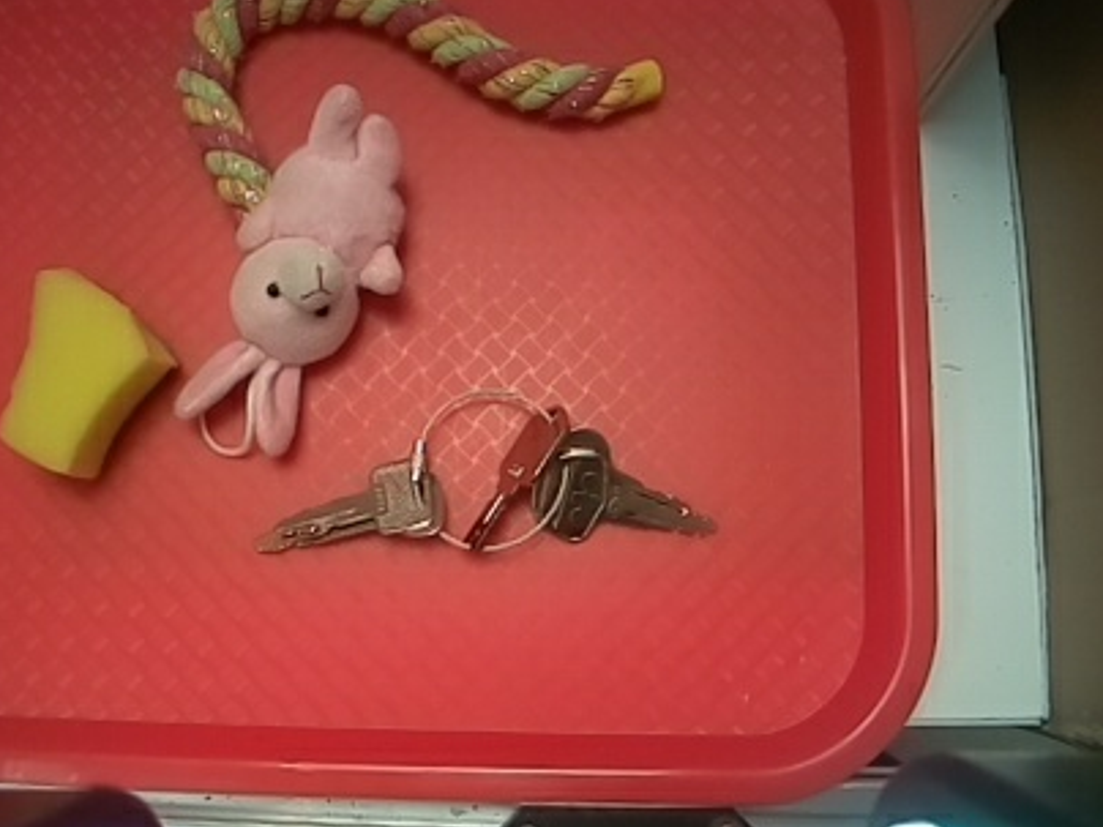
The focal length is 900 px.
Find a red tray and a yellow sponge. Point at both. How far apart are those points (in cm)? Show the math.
Red tray: at (757, 645), depth ~ 32.0 cm
Yellow sponge: at (83, 369), depth ~ 31.2 cm
Gap in the image plane ~ 25.7 cm
Depth gap = 32.0 - 31.2 = 0.8 cm
Straight-line distance = sqrt(gap in the image plane**2 + depth gap**2) = sqrt(25.7**2 + 0.8**2) = 25.7 cm
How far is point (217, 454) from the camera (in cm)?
32.6
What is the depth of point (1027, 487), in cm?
34.4
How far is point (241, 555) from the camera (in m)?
0.323
